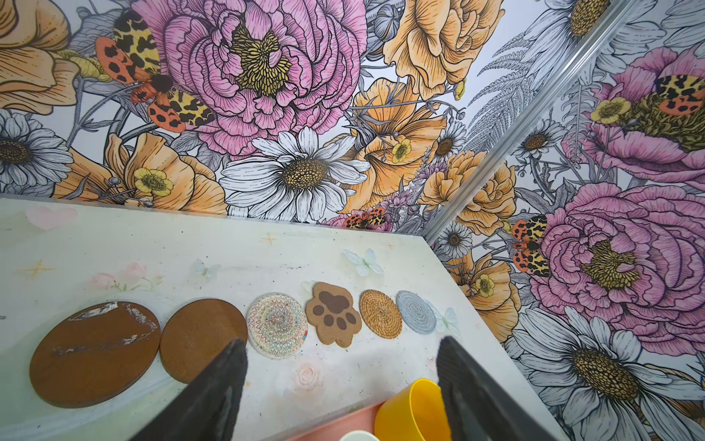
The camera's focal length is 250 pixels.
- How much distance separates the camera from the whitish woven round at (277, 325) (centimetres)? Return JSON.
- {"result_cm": 41.1}
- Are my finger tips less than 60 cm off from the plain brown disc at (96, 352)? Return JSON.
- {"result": true}
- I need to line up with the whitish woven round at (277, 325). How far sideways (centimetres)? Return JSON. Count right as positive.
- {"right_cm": -10.6}
